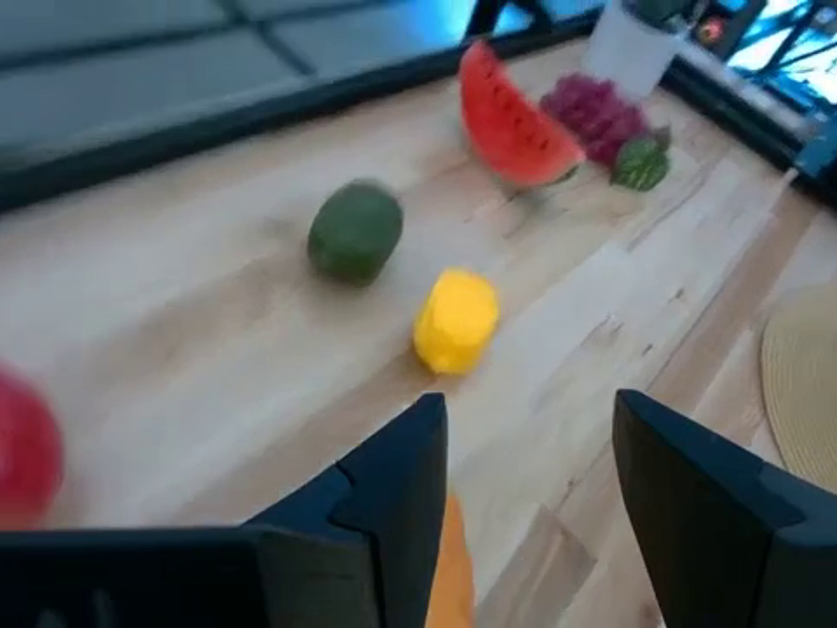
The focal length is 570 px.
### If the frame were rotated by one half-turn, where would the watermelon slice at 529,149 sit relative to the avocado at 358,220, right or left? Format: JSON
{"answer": "left"}

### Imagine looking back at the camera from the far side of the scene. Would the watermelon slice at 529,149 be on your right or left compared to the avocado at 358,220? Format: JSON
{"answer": "left"}

